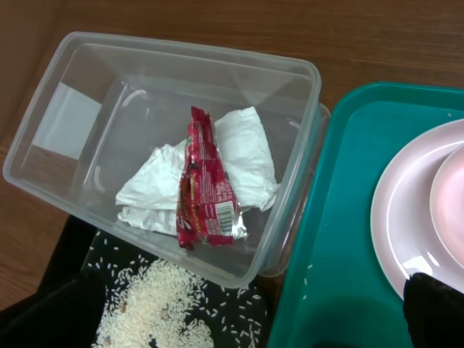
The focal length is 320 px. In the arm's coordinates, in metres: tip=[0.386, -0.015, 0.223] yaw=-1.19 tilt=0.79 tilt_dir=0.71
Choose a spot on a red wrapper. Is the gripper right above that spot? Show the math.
Red wrapper: at (209, 220)
Spot straight below the gripper: (328, 272)
Offset right in the picture ≈ -0.100 m
Offset up in the picture ≈ 0.046 m
Picture right, in the arm's axes = (cos(yaw), sin(yaw)) = (cos(-1.19), sin(-1.19)) = (0.372, -0.928)
Picture up, in the arm's axes = (-sin(yaw), cos(yaw)) = (0.928, 0.372)
Move = offset right × picture right + offset up × picture up = -0.100 × (0.372, -0.928) + 0.046 × (0.928, 0.372) = (0.005, 0.110) m
Target = tip + move = (0.386, -0.015) + (0.005, 0.110) = (0.391, 0.095) m
Distance to move = √(0.005² + 0.110²) = 0.110 m
Lined up (within 0.02 m)? 0.110 ≥ 0.02, so no
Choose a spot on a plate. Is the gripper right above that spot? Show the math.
Plate: at (411, 251)
Spot straight below the gripper: (328, 272)
Offset right in the picture ≈ 0.074 m
Offset up in the picture ≈ 0.018 m
Picture right, in the arm's axes = (cos(yaw), sin(yaw)) = (cos(-1.19), sin(-1.19)) = (0.372, -0.928)
Picture up, in the arm's axes = (-sin(yaw), cos(yaw)) = (0.928, 0.372)
Move = offset right × picture right + offset up × picture up = 0.074 × (0.372, -0.928) + 0.018 × (0.928, 0.372) = (0.044, -0.062) m
Target = tip + move = (0.386, -0.015) + (0.044, -0.062) = (0.430, -0.077) m
Distance to move = √(0.044² + (-0.062)²) = 0.076 m
Lined up (within 0.02 m)? 0.076 ≥ 0.02, so no
